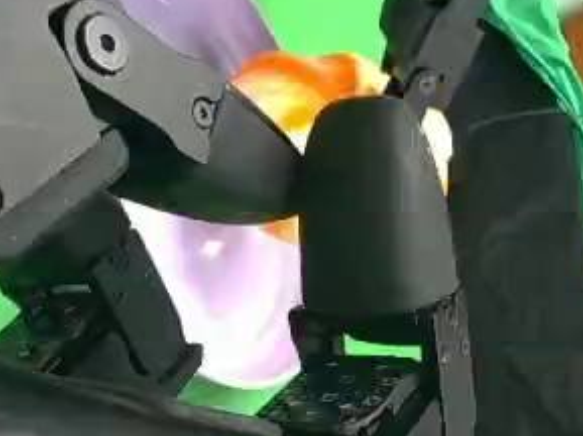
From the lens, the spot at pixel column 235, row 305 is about thirty-six centimetres away.
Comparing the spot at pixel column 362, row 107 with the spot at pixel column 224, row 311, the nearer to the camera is the spot at pixel column 362, row 107.
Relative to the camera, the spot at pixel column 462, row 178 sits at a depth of one hundred thirteen centimetres.
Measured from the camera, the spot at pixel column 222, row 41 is thirty-seven centimetres away.
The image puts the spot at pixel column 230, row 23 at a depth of thirty-seven centimetres.
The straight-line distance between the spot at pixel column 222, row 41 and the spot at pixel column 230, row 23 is one centimetre.
